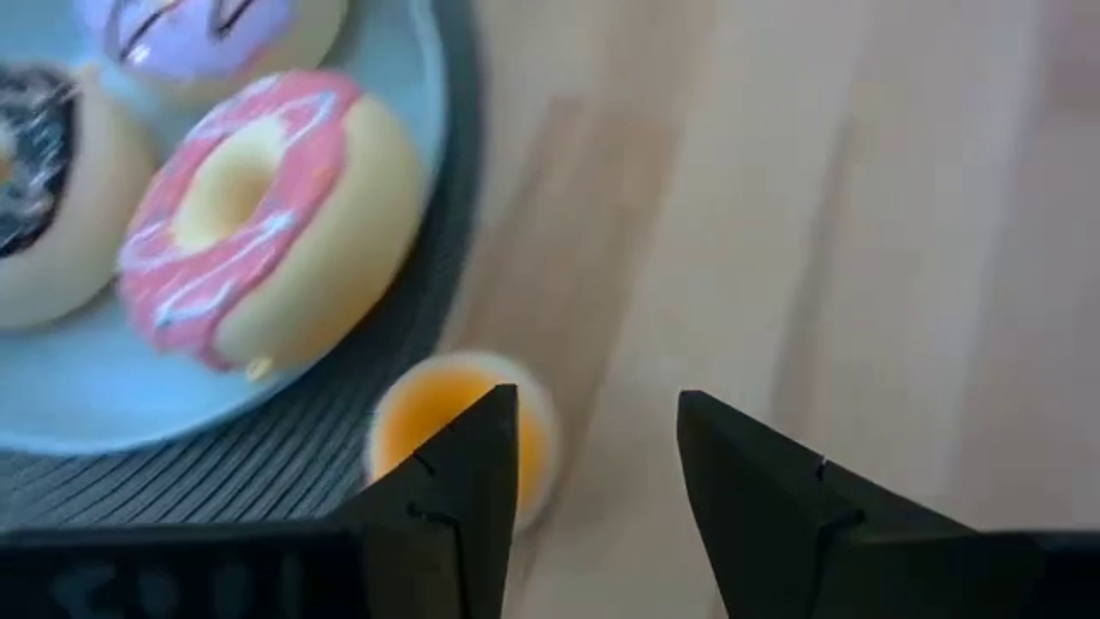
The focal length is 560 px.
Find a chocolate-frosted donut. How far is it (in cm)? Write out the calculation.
Location: (36, 86)
Opposite edges: (38, 66), (38, 238)
Size in the image = 238 - 66 = 172 px
Real size: about 5.5 cm
Depth = focal length * real size / size in the image = 560 * 5.5 / 172 = 17.9 cm
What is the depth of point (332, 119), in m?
0.142
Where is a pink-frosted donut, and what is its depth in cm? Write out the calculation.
Location: (277, 222)
Opposite edges: (182, 349), (372, 99)
Size in the image = sqrt((372 - 182)^2 + (349 - 99)^2) = 314 px
Real size: about 8.2 cm
Depth = focal length * real size / size in the image = 560 * 8.2 / 314 = 14.6 cm
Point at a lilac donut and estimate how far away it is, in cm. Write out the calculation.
Location: (196, 45)
Opposite edges: (105, 51), (325, 51)
Size in the image = 325 - 105 = 220 px
Real size: about 6.7 cm
Depth = focal length * real size / size in the image = 560 * 6.7 / 220 = 17.1 cm
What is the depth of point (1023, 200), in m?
0.167
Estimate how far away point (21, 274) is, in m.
0.170
